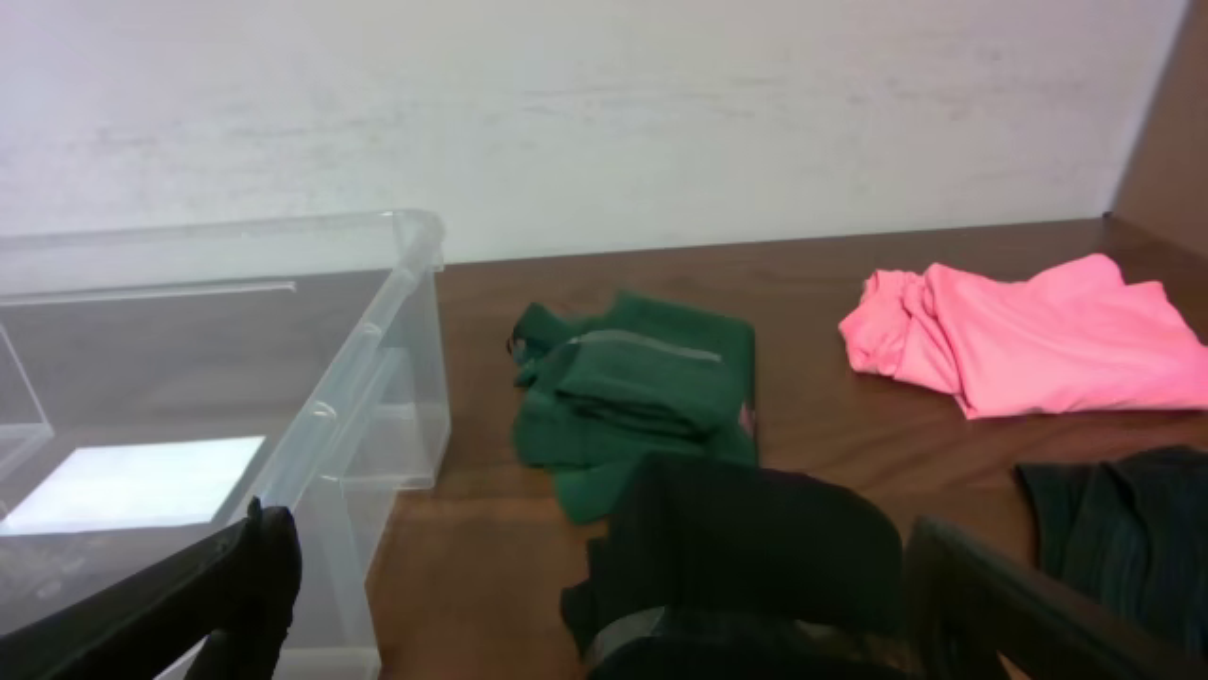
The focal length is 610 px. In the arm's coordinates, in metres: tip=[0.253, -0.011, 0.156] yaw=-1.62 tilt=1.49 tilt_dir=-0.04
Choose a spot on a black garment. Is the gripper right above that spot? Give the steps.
Black garment: at (1122, 510)
Where the gripper would land: below the picture
Offset right in the picture: about 0.225 m
Offset up in the picture: about 0.140 m
Picture right, in the arm's axes = (cos(yaw), sin(yaw)) = (cos(-1.62), sin(-1.62)) = (-0.049, -0.999)
Picture up, in the arm's axes = (-sin(yaw), cos(yaw)) = (0.999, -0.049)
Move = offset right * picture right + offset up * picture up = 0.225 * (-0.049, -0.999) + 0.140 * (0.999, -0.049) = (0.129, -0.232) m
New position = tip + move = (0.253, -0.011) + (0.129, -0.232) = (0.382, -0.243) m
Length of the move = sqrt(0.129^2 + (-0.232)^2) = 0.265 m
Lined up (within 0.02 m)? 0.265 >= 0.02, so no
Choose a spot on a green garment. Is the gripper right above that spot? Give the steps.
Green garment: at (635, 376)
Where the gripper would land: below the picture
Offset right in the picture: about 0.008 m
Offset up in the picture: about 0.213 m
Picture right, in the arm's axes = (cos(yaw), sin(yaw)) = (cos(-1.62), sin(-1.62)) = (-0.049, -0.999)
Picture up, in the arm's axes = (-sin(yaw), cos(yaw)) = (0.999, -0.049)
Move = offset right * picture right + offset up * picture up = 0.008 * (-0.049, -0.999) + 0.213 * (0.999, -0.049) = (0.212, -0.018) m
New position = tip + move = (0.253, -0.011) + (0.212, -0.018) = (0.465, -0.029) m
Length of the move = sqrt(0.212^2 + (-0.018)^2) = 0.213 m
Lined up (within 0.02 m)? 0.213 >= 0.02, so no
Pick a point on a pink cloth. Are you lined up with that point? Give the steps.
Pink cloth: at (1059, 342)
Where the gripper would land: below the picture
Offset right in the picture: about 0.271 m
Offset up in the picture: about 0.261 m
Picture right, in the arm's axes = (cos(yaw), sin(yaw)) = (cos(-1.62), sin(-1.62)) = (-0.049, -0.999)
Picture up, in the arm's axes = (-sin(yaw), cos(yaw)) = (0.999, -0.049)
Move = offset right * picture right + offset up * picture up = 0.271 * (-0.049, -0.999) + 0.261 * (0.999, -0.049) = (0.247, -0.284) m
New position = tip + move = (0.253, -0.011) + (0.247, -0.284) = (0.500, -0.295) m
Length of the move = sqrt(0.247^2 + (-0.284)^2) = 0.376 m
Lined up (within 0.02 m)? 0.376 >= 0.02, so no
